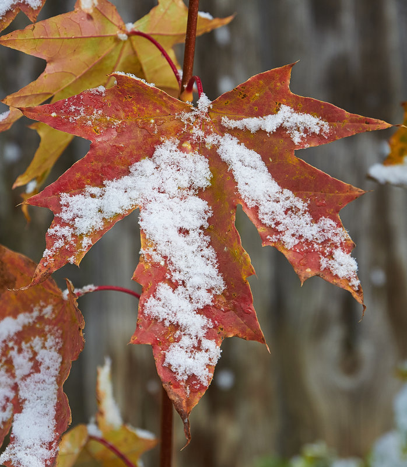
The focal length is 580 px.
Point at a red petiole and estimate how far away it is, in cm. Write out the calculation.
Location: (105, 288)
Edge pixels: (75, 290), (139, 294)
Apparent size = √((139 − 75)² + (294 − 290)²) = 64 px
True size ≈ 2.6 cm
Distance = focal length × true size / apparent size = 580 × 2.6 / 64 = 23.6 cm
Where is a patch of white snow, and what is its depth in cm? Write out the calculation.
Location: (284, 120)
Edge pixels: (221, 120), (329, 125)
Apparent size = √((329 − 221)² + (125 − 120)²) = 108 px
True size ≈ 3.8 cm
Distance = focal length × true size / apparent size = 580 × 3.8 / 108 = 20.4 cm
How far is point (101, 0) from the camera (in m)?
0.23
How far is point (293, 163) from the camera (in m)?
0.20
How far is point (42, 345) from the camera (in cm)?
23.1
